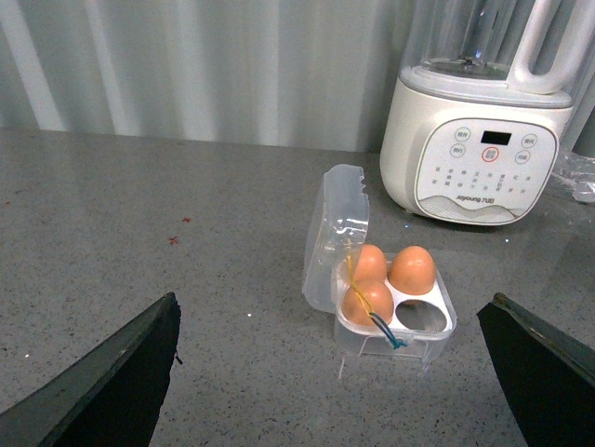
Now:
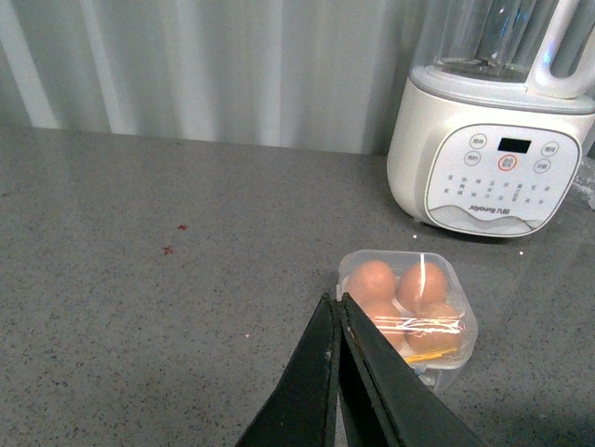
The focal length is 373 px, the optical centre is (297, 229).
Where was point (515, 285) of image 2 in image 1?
[500, 269]
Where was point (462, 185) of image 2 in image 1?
[449, 176]
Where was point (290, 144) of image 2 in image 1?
[288, 143]
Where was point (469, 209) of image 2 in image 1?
[456, 199]
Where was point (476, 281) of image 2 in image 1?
[463, 266]
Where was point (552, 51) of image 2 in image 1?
[530, 50]
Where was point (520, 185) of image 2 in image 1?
[503, 175]
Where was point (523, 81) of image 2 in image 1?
[504, 78]
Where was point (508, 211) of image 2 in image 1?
[492, 200]
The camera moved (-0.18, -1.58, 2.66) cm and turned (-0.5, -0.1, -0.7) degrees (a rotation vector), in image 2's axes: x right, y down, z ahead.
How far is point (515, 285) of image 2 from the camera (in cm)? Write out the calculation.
Match in image 1: (500, 269)
Lens distortion: small
Without the rotation = (500, 269) rotated by (0.5, 0.1, 0.7) degrees = (500, 268)
Disparity in y = 268 - 285 = -17 px
Pixels from centre = 268 - 229 = 39 px
Depth = (focal length × move down - pixels from centre × move ahead) / disparity = (373 × (-1.58) - 39 × 2.66) / (-17) = (-589.34 - 103.74) / (-17) = -693.08 / (-17) = 40.8 cm
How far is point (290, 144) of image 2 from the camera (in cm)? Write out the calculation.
Match in image 1: (288, 143)
Lens distortion: small
Without the rotation = (288, 143) rotated by (0.5, 0.1, 0.7) degrees = (290, 139)
Disparity in y = 139 - 144 = -5 px, too small to triangulate
Depth by eye ≈ 68.5 cm
